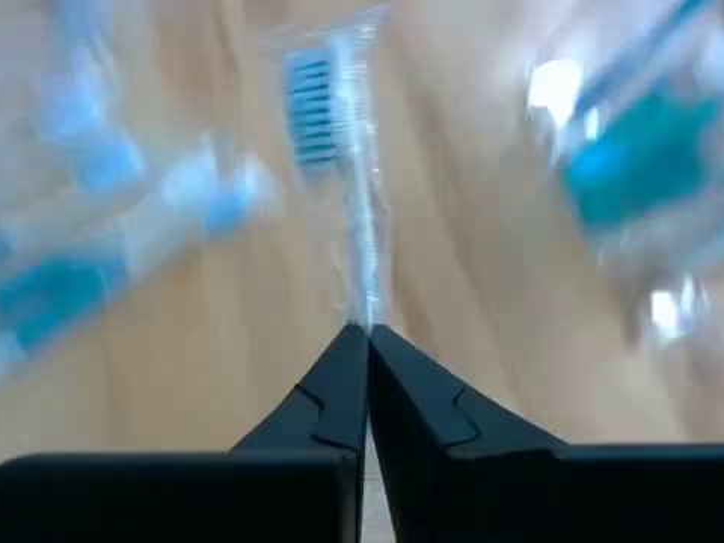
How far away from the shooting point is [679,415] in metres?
0.27

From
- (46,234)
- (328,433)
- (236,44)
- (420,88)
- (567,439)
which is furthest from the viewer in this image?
(420,88)

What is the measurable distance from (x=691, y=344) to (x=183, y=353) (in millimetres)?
279

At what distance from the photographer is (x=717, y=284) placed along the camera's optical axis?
12.42 inches

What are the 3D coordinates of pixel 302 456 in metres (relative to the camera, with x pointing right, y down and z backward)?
(-0.004, 0.013, -0.035)

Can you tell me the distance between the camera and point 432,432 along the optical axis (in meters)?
0.07

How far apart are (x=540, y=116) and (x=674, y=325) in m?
0.15

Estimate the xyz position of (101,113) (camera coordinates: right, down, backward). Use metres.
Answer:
(-0.130, -0.079, -0.234)

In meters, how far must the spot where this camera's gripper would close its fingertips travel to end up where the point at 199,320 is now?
0.13

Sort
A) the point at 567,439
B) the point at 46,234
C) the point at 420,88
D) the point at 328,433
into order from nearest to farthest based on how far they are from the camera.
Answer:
the point at 328,433, the point at 46,234, the point at 567,439, the point at 420,88

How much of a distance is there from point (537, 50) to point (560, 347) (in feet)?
0.70

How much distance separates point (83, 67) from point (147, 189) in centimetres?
7.9

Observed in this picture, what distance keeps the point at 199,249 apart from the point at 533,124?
22.6 cm

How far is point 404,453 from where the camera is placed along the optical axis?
7.9cm

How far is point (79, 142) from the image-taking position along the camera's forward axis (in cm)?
22.3

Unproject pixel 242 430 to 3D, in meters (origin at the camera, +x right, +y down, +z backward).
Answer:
(-0.051, 0.067, -0.202)

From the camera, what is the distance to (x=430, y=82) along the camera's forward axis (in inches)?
12.19

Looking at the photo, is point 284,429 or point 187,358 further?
point 187,358

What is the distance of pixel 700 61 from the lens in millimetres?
231

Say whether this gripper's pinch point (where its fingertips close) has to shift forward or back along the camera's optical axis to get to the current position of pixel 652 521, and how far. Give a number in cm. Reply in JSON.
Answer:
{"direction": "back", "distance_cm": 7.3}

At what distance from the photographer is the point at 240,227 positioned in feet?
0.77

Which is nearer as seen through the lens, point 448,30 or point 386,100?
point 386,100

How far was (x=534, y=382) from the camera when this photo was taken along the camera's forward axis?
25.3cm

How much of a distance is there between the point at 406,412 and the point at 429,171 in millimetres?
223

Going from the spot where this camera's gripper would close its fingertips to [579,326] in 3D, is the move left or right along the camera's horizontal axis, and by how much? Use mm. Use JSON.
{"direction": "right", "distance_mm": 115}

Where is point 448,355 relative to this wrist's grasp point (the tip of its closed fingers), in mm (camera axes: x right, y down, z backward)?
(39, 24, -134)

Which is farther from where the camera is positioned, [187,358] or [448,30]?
[448,30]
